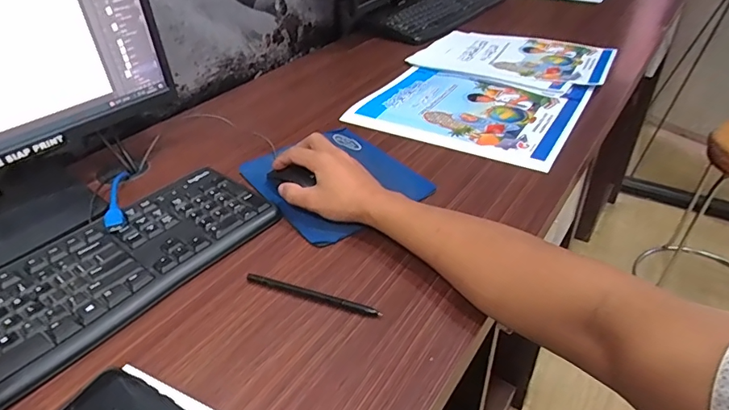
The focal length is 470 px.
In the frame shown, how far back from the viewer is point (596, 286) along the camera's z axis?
35.4cm

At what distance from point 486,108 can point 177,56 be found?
1.713 feet

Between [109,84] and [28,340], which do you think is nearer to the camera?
[28,340]

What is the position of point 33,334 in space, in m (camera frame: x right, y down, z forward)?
(-0.282, 0.110, 0.398)

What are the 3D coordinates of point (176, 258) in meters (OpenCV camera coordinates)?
(-0.190, 0.054, 0.471)

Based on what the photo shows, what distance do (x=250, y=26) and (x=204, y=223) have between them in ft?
1.732

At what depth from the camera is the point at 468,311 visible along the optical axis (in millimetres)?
421

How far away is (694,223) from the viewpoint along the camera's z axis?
170.8 centimetres

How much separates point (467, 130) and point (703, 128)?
88.37 inches

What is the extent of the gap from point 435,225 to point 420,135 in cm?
26.7

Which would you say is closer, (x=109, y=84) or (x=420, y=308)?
(x=420, y=308)

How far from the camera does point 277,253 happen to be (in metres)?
0.498

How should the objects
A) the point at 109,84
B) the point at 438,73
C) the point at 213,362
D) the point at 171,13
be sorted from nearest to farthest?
the point at 213,362 < the point at 109,84 < the point at 171,13 < the point at 438,73

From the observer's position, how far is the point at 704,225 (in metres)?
1.686

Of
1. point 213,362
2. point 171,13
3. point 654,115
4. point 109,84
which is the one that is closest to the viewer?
point 213,362

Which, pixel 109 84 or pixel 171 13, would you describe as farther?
pixel 171 13

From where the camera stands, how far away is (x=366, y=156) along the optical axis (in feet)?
2.164

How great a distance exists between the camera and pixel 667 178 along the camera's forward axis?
196.2 cm

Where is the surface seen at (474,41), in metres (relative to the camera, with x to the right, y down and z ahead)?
(0.234, -0.347, 0.995)

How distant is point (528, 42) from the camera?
984 millimetres

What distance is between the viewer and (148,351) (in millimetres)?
401

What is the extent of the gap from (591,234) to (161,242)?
1.571 meters

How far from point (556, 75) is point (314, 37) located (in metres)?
0.511
